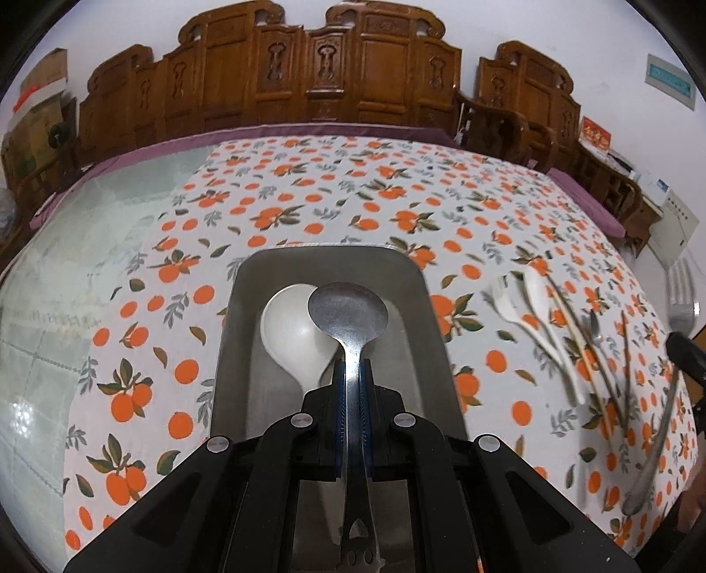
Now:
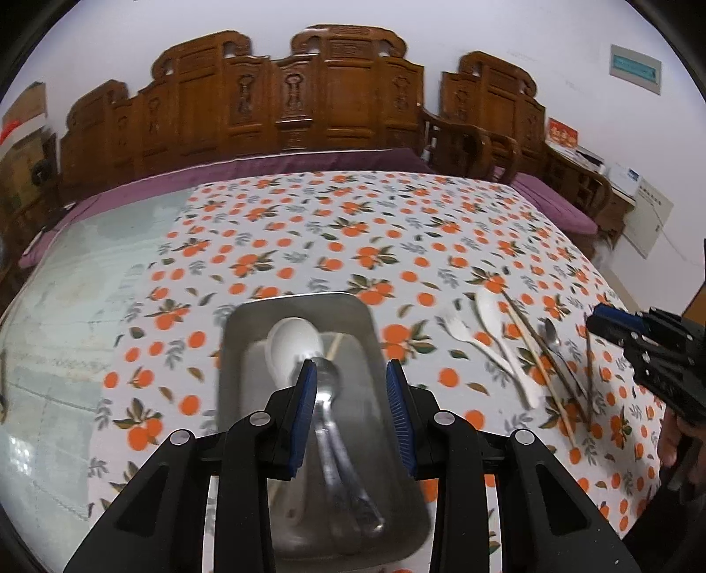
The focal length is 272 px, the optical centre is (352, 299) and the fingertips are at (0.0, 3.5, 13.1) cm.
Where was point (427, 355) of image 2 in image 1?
[474, 333]
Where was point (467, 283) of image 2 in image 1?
[512, 261]
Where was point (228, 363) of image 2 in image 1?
[236, 322]
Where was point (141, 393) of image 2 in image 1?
[132, 354]
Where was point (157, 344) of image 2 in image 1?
[158, 298]
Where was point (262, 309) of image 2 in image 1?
[285, 259]
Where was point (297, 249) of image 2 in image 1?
[328, 206]
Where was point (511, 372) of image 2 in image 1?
[559, 362]
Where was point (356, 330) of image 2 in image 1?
[396, 294]
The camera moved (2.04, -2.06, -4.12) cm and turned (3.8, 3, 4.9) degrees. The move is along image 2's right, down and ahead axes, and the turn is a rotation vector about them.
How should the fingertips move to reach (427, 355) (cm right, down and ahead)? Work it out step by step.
Match in image 1: (474, 333)
Lens distortion: too large to triangulate
Depth ≈ 25.7 cm
Right of the camera ≈ 7.4 cm
Down from the camera ≈ 5.4 cm
Offset = (right, down, depth) − fingertips = (7.4, 5.4, 25.7) − (0.0, 3.5, 13.1) = (7.4, 1.9, 12.6) cm
If I closed now, would that point be between the fingertips? no
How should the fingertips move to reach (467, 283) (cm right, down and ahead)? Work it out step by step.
Match in image 1: (512, 261)
Lens distortion: too large to triangulate
Depth ≈ 33.5 cm
Right of the camera ≈ 15.2 cm
Down from the camera ≈ -2.2 cm
Offset = (right, down, depth) − fingertips = (15.2, -2.2, 33.5) − (0.0, 3.5, 13.1) = (15.2, -5.7, 20.4) cm
If I closed now, would that point be between the fingertips? no
